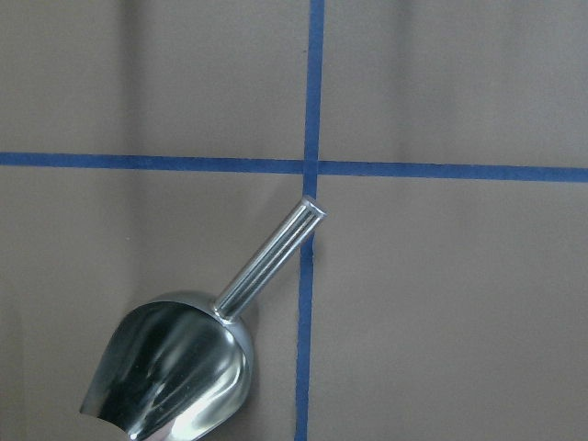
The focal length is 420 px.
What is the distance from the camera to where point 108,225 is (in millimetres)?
312

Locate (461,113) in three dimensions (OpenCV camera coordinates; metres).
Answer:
(0.116, -0.073, 0.293)

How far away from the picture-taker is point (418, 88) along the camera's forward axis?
292mm

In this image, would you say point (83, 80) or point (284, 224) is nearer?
point (284, 224)

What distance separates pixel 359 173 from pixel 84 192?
0.20 metres

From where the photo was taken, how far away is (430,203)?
0.30m

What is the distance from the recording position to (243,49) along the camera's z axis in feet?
0.96

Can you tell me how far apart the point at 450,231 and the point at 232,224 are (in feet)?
0.51

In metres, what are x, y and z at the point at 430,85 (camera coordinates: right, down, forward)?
(0.094, -0.092, 0.292)

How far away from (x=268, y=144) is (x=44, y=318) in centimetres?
21.5

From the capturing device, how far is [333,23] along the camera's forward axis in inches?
11.40

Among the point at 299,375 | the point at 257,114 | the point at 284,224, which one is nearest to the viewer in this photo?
the point at 284,224

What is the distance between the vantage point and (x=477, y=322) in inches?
12.18

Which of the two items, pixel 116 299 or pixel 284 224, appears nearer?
pixel 284 224

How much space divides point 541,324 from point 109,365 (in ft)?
1.01

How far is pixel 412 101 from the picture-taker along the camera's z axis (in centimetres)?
29.3

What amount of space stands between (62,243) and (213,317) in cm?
13.9

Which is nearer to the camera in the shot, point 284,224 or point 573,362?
point 284,224

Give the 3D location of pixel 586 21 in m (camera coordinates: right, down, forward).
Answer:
(0.197, -0.133, 0.283)

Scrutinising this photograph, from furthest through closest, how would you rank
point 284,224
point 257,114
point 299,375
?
point 299,375
point 257,114
point 284,224

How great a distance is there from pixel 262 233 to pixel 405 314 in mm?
121

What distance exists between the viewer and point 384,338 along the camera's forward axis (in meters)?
0.31

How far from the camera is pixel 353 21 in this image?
289 mm
